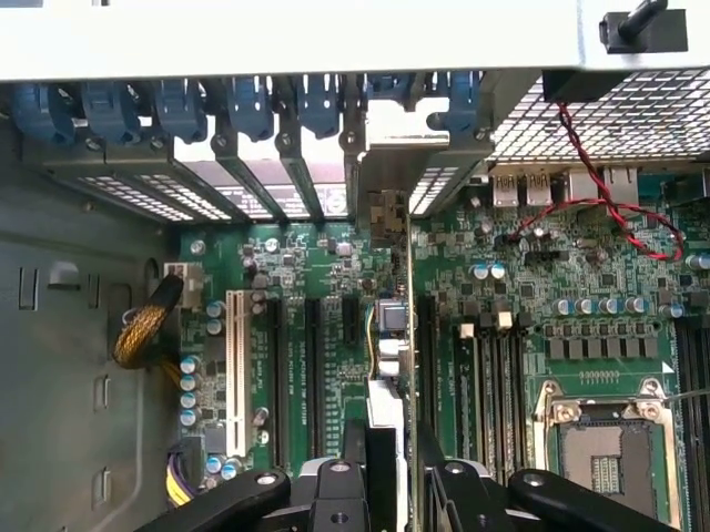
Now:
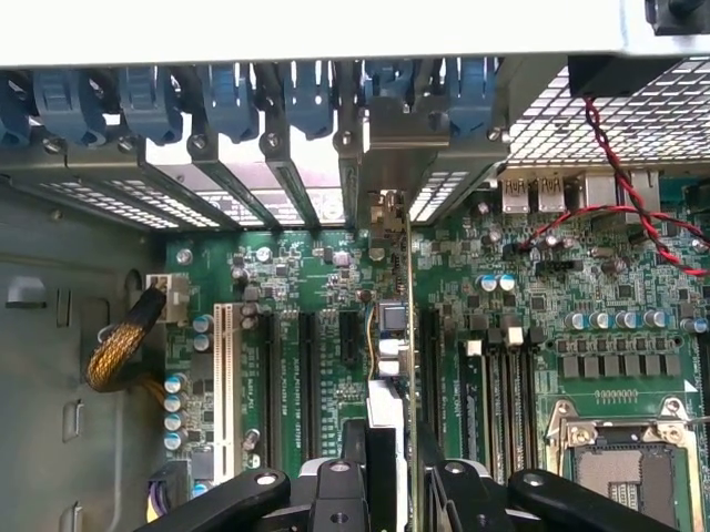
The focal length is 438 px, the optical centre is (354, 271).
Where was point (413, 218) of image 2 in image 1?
[411, 212]
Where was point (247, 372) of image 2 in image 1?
[257, 355]
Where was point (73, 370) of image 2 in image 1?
[101, 348]
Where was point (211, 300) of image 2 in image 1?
[223, 288]
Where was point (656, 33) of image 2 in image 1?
[608, 52]
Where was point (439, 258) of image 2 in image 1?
[435, 249]
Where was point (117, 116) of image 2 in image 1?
[149, 119]
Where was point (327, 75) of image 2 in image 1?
[335, 83]
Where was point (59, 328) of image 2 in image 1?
[90, 309]
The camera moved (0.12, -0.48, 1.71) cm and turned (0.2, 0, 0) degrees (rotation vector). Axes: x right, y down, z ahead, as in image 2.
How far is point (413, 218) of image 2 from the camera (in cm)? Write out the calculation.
In image 1: (411, 212)
Lens distortion: small
With the camera's turn undone = (411, 212) rotated by (-0.2, 0, 0) degrees = (411, 214)
Shift in y = 214 - 218 = -4 px, too small to triangulate
Depth by eye ≈ 21.0 cm
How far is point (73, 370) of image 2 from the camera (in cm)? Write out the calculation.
In image 1: (101, 348)
Lens distortion: small
With the camera's turn undone = (101, 348) rotated by (-0.2, 0, 0) degrees = (101, 350)
Shift in x = 101 - 73 = 28 px
Pixels from centre = 101 - 354 = -253 px
Depth = (focal length · move right - pixels from centre · move ahead) / shift = (438 · 0.12 - (-253) · 1.71) / 28 = (52.56 - (-432.63)) / 28 = 485.19 / 28 = 17.3 cm
